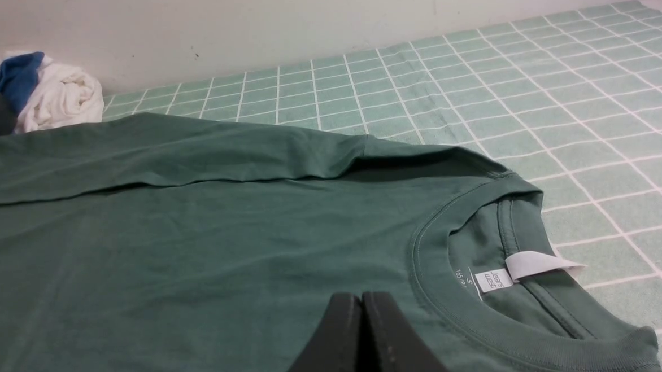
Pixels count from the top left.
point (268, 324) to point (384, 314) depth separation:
9 inches
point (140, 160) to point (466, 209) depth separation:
5 inches
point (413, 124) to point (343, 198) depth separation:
4 inches
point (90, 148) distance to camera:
23 inches
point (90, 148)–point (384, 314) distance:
22 inches
